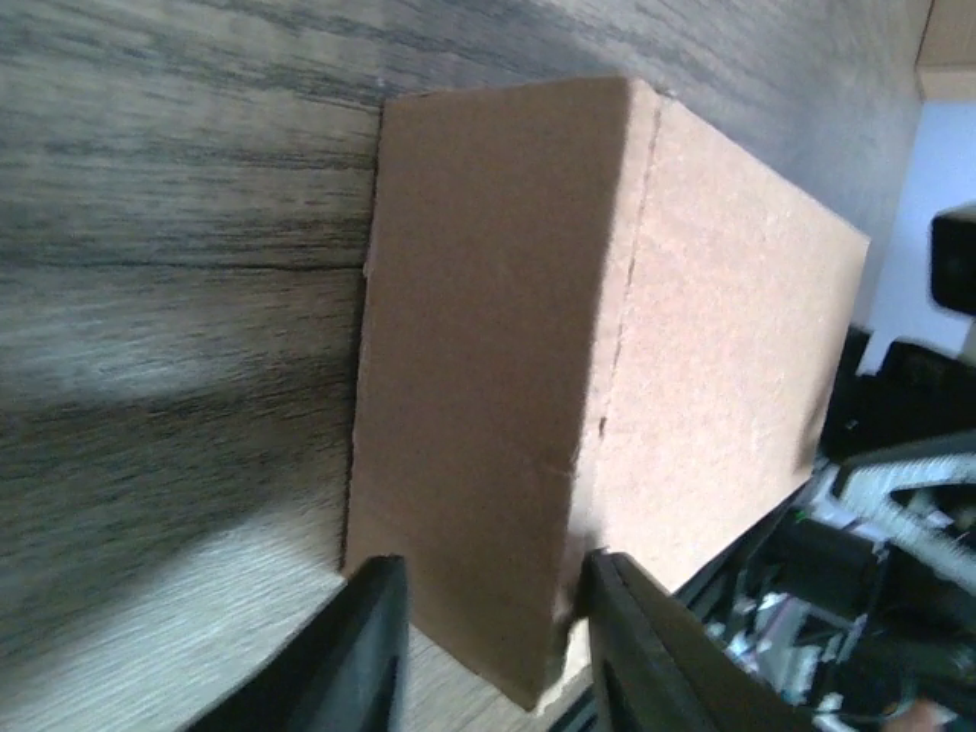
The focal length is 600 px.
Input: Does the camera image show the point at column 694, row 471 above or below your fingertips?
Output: Above
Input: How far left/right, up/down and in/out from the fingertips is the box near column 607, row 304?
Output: Right by 1 cm / up by 5 cm / forward by 0 cm
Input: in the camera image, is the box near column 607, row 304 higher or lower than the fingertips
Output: Higher
